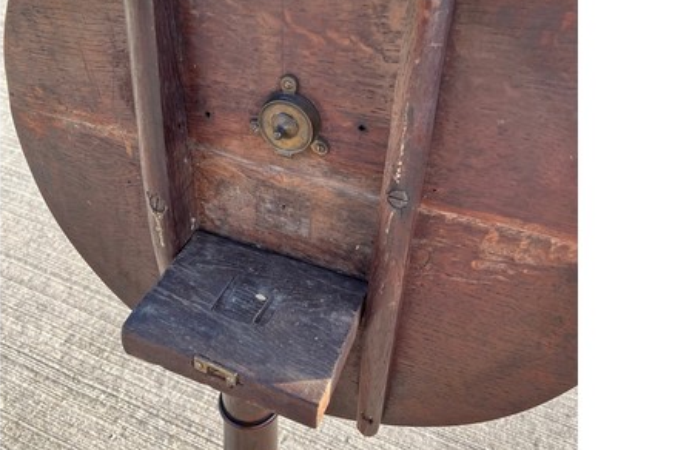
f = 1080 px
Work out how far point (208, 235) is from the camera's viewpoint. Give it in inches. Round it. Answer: approximately 38 in
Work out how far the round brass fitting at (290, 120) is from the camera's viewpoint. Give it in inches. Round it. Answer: approximately 34 in
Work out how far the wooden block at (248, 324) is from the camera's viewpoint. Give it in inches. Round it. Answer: approximately 35 in
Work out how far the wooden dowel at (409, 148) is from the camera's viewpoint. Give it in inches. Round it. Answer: approximately 32 in
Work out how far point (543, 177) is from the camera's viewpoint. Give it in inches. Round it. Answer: approximately 32 in
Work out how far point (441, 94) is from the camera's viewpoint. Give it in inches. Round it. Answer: approximately 32 in
